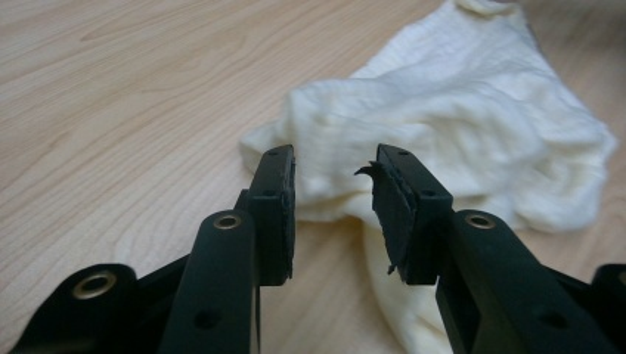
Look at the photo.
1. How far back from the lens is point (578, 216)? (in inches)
6.2
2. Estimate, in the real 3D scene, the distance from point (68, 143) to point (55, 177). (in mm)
20
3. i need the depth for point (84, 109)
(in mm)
177
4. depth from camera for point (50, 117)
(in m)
0.173
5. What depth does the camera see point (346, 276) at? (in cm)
14.5
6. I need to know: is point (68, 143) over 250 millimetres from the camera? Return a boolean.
false
